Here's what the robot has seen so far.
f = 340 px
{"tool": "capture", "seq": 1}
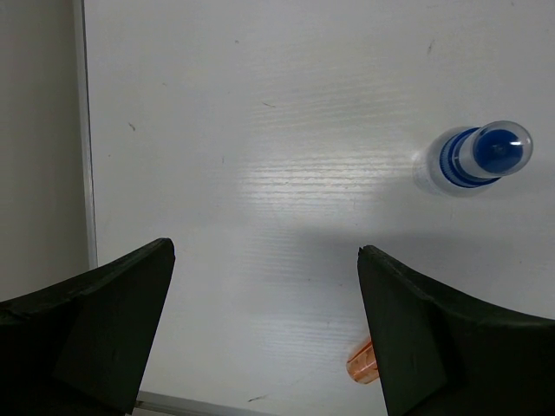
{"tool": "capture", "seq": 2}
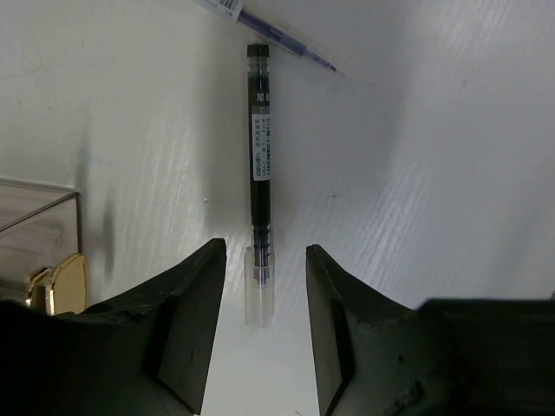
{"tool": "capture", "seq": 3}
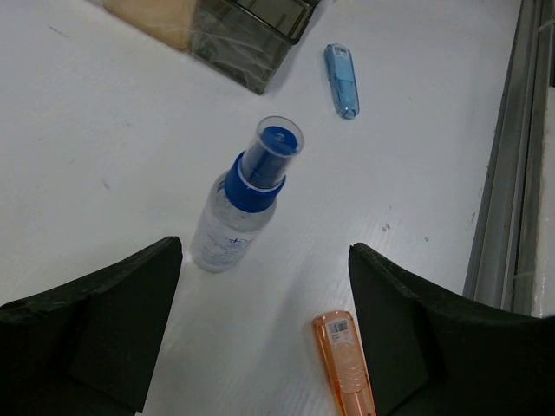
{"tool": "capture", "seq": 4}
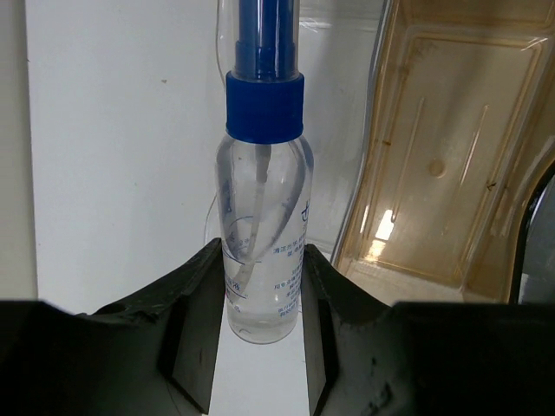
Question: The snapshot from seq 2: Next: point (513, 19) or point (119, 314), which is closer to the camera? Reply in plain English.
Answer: It's point (119, 314).

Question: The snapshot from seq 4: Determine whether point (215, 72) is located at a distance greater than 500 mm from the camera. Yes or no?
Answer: no

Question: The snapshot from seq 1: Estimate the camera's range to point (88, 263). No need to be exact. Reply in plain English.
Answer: Roughly 326 mm from the viewpoint.

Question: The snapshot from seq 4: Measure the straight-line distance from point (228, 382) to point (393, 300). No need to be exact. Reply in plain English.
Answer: They're about 188 mm apart.

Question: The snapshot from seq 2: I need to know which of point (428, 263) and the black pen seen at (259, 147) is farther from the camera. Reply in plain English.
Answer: Point (428, 263) is further away.

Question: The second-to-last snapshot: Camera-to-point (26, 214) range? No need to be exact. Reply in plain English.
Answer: Close to 196 mm.

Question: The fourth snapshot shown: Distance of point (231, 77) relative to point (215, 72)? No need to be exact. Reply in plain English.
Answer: Straight line: 157 mm.

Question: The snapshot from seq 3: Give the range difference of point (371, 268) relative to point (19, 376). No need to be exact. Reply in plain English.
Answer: About 54 mm further away.

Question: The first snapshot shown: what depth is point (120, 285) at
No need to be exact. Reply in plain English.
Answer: The depth is 101 mm.

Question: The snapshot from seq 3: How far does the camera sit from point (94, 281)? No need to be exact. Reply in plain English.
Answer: 95 mm or so.

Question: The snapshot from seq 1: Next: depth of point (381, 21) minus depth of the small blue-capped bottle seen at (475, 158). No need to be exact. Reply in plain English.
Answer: Roughly 124 mm farther from the camera.

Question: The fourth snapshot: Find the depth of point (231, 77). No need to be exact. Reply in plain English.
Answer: 95 mm from the camera.

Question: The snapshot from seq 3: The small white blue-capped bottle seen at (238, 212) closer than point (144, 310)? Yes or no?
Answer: no

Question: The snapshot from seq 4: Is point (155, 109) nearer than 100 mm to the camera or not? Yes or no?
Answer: no

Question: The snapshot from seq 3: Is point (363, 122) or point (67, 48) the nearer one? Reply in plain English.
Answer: I'd say point (67, 48).

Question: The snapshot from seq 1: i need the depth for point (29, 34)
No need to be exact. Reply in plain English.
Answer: That's 318 mm.

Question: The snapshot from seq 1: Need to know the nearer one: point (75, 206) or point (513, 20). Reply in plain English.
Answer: Point (513, 20), it seems.

